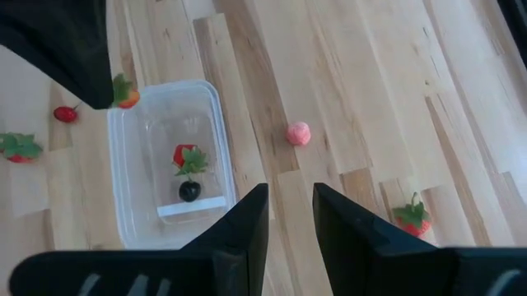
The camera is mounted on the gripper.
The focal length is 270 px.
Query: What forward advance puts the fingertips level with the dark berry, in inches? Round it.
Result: 7
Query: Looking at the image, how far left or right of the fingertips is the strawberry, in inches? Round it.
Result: left: 4
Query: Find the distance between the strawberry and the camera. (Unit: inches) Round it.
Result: 12
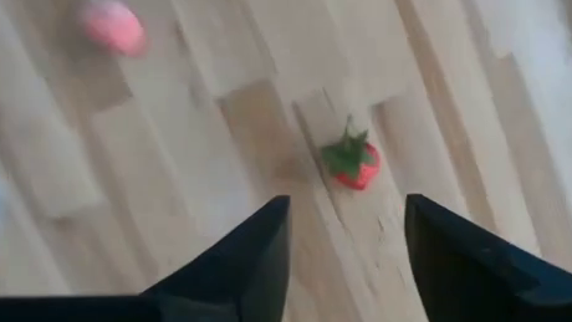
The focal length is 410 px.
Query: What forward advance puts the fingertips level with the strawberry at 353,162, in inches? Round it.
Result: 5
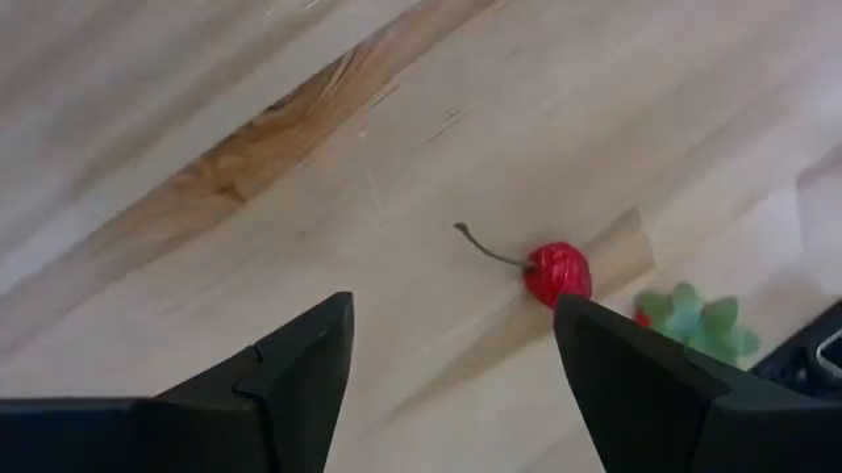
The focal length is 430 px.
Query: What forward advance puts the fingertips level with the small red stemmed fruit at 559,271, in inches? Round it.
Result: 1
